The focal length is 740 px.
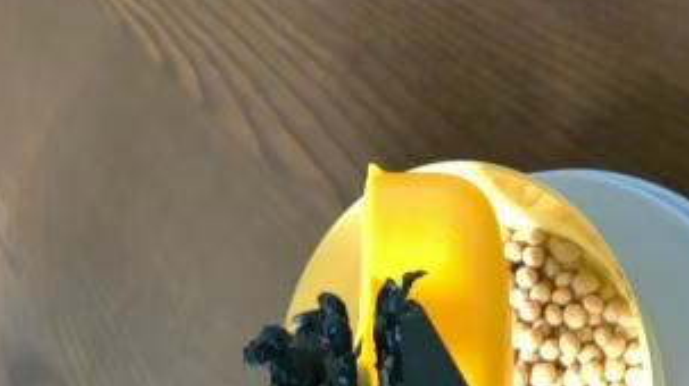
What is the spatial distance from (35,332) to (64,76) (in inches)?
7.79

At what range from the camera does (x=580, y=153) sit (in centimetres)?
28.7

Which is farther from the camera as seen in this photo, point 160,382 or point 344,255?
point 160,382

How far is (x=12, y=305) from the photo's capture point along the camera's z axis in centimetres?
52.3

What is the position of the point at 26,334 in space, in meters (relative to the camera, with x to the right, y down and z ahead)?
(-0.211, 0.093, 0.502)

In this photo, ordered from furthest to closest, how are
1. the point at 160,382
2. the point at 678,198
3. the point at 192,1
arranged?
the point at 192,1, the point at 160,382, the point at 678,198

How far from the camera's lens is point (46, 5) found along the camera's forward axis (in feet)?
2.062

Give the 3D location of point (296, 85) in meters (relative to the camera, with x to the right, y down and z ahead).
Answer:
(-0.026, -0.060, 0.400)

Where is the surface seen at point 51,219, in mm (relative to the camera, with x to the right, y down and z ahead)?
(-205, 17, 522)

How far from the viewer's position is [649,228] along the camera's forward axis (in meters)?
0.226

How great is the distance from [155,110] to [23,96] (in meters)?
0.195

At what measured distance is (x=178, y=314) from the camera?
1.350 ft

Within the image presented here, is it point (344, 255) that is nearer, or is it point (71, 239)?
point (344, 255)

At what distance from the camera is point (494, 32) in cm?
32.7

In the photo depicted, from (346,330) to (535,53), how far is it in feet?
0.800

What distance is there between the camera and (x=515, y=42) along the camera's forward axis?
1.045ft

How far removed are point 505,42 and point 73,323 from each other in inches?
12.54

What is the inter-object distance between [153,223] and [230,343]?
0.105m

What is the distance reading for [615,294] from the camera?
19.5cm

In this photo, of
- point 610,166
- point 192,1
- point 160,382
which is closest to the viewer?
point 610,166

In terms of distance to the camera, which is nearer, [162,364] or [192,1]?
[162,364]

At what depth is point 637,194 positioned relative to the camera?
0.234 metres

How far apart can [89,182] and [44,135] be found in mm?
92
